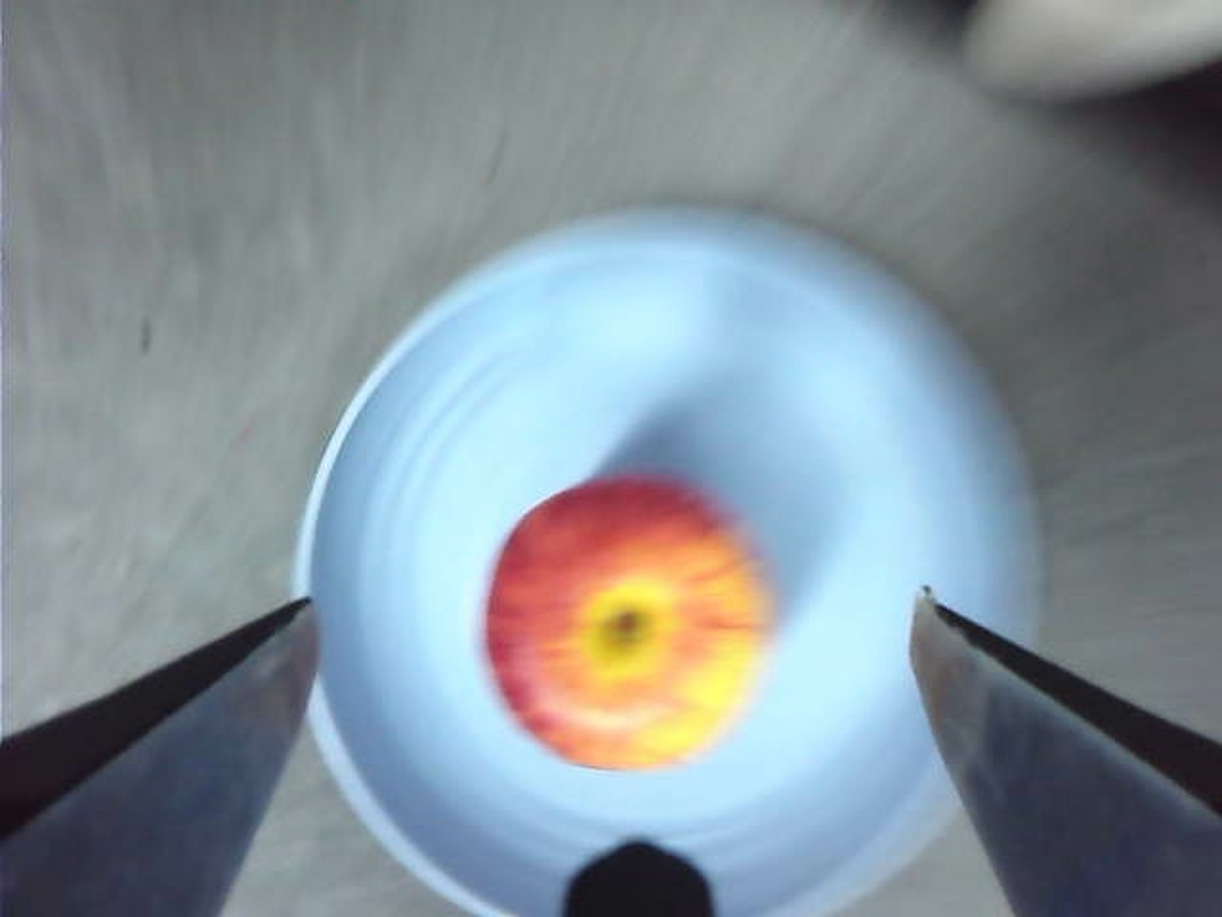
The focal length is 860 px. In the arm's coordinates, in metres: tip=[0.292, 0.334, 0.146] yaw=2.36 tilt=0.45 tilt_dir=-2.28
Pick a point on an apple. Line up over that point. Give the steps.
Apple: at (629, 623)
Where the gripper would land: (632, 590)
Offset right in the picture ≈ 0.000 m
Offset up in the picture ≈ -0.007 m
Picture right, in the arm's axes = (cos(yaw), sin(yaw)) = (cos(2.36), sin(2.36)) = (-0.710, 0.704)
Picture up, in the arm's axes = (-sin(yaw), cos(yaw)) = (-0.704, -0.710)
Move = offset right × picture right + offset up × picture up = 0.000 × (-0.710, 0.704) + (-0.007) × (-0.704, -0.710) = (0.005, 0.005) m
New position = tip + move = (0.292, 0.334) + (0.005, 0.005) = (0.297, 0.339) m
Distance to move = √(0.005² + 0.005²) = 0.007 m
Lined up before the move (within 0.02 m)? 0.007 < 0.02, so yes
